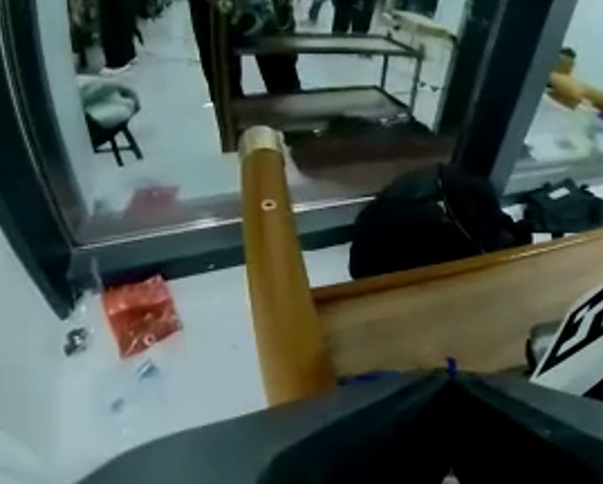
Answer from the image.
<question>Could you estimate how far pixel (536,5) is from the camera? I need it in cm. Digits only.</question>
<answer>43.0</answer>
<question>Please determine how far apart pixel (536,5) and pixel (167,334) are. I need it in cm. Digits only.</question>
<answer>89.0</answer>
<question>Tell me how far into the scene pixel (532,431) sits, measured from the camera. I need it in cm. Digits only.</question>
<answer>5.7</answer>
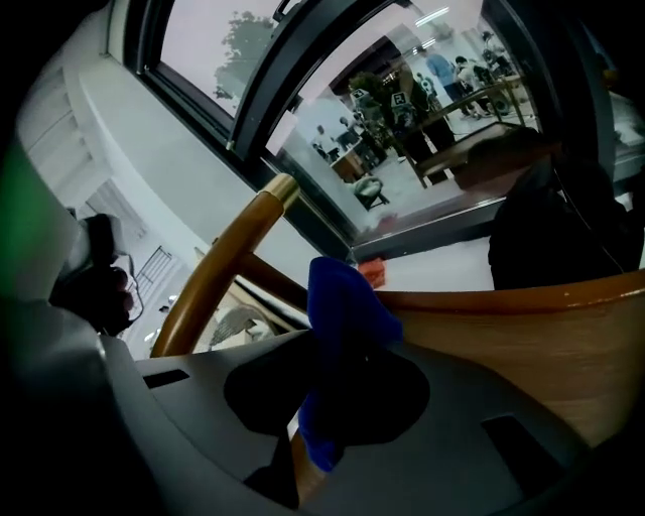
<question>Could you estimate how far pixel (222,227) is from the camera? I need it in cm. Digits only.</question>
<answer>40.5</answer>
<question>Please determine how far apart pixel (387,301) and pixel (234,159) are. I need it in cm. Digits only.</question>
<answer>62.9</answer>
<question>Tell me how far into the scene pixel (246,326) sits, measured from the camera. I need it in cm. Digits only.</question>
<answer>65.0</answer>
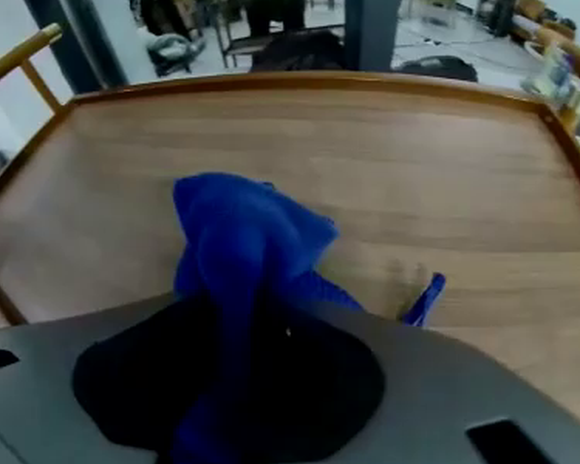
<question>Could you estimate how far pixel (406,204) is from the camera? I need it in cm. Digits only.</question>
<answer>14.0</answer>
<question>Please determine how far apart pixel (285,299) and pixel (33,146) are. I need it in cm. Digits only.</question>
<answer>41.0</answer>
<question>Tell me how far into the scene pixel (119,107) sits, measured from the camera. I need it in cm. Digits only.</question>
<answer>22.0</answer>
